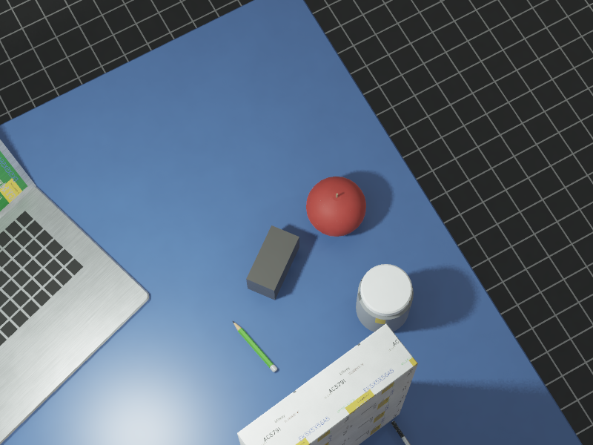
Q1. Tell me the distance from the viewpoint to the jar near <384, 297>. Round it.
A1. approx. 1.6 m

Q2. distance from the pencil near <256, 348> to the block near <273, 262>? Round it.
A2. approx. 0.1 m

Q3. What's the spatial distance between the jar near <384, 297> and the spot at pixel <1, 147>? Round it.
A3. approx. 0.5 m

Q4. Less than 0.8 m from the camera: is that where the block near <273, 262> is?
A4. no

Q5. Need to know if the spot at pixel <1, 147> is further from the camera than the spot at pixel <1, 113>.
A5. no

Q6. Am I right that the spot at pixel <32, 240> is closer to the camera than the spot at pixel <289, 442>, or not?
A6. no

